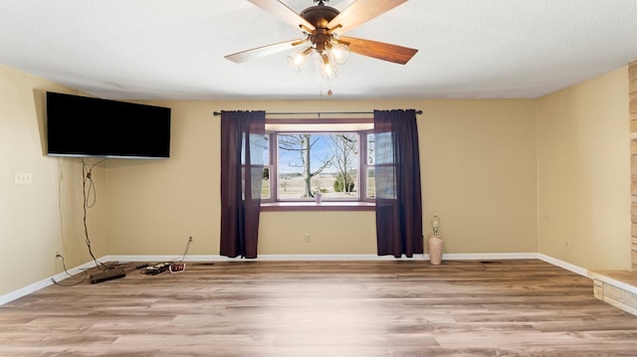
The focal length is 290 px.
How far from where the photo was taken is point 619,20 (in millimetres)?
2020

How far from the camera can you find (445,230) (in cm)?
404

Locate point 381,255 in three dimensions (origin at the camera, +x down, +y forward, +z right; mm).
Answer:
(1056, 3986, 870)

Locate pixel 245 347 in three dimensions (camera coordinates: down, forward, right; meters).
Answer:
(1.19, 2.03, -0.51)

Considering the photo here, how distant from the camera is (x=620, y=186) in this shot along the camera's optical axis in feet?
9.77

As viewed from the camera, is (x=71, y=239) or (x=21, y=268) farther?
(x=71, y=239)

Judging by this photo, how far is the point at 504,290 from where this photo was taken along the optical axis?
2.94 meters

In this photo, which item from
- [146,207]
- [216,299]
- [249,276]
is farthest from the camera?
[146,207]

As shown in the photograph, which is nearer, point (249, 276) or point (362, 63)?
point (362, 63)

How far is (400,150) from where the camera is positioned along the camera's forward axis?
13.0 ft

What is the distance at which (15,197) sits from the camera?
112 inches

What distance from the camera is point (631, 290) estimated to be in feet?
7.97

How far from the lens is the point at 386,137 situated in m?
3.96

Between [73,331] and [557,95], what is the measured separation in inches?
222

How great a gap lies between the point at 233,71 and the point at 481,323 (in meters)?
3.20

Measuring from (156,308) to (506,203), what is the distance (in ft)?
14.4

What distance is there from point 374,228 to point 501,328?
1.99 m

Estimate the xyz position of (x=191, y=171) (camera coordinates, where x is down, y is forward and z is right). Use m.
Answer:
(-0.10, 4.05, -1.77)

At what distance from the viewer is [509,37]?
2.27 m

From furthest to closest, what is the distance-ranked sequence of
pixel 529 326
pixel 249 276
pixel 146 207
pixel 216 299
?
pixel 146 207
pixel 249 276
pixel 216 299
pixel 529 326

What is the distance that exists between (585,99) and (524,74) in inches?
38.5

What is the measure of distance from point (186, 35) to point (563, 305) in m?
3.95

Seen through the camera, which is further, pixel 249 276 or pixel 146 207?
pixel 146 207
